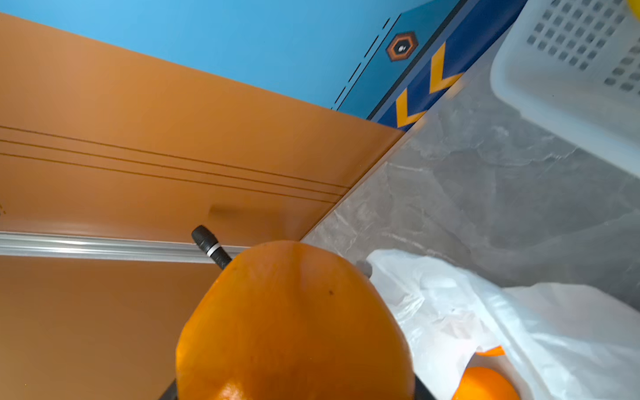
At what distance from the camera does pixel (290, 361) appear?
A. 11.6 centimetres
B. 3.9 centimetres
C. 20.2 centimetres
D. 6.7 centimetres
D.
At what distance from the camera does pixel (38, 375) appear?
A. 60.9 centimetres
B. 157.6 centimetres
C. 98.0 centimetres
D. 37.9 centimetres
A.
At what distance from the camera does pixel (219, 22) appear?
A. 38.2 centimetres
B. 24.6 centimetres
A.
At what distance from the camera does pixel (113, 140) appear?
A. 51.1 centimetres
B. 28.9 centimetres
A.
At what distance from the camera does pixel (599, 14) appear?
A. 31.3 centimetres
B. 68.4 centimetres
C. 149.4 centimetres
A.
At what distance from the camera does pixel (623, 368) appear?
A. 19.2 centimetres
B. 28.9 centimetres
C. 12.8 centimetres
A.
